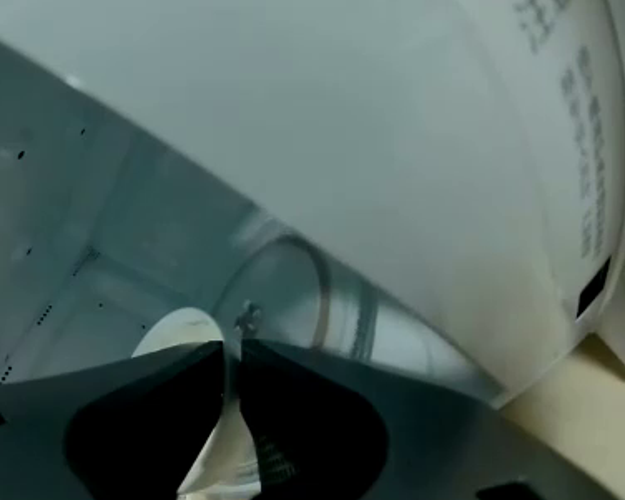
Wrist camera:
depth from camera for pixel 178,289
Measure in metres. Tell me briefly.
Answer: The distance from the camera to pixel 178,289 is 0.331 m.
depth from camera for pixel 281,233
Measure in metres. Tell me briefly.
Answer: The distance from the camera to pixel 281,233 is 0.253 m.
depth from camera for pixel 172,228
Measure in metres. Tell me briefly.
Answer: The distance from the camera to pixel 172,228 is 0.285 m.
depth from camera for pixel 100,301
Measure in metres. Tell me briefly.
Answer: The distance from the camera to pixel 100,301 is 0.252 m.
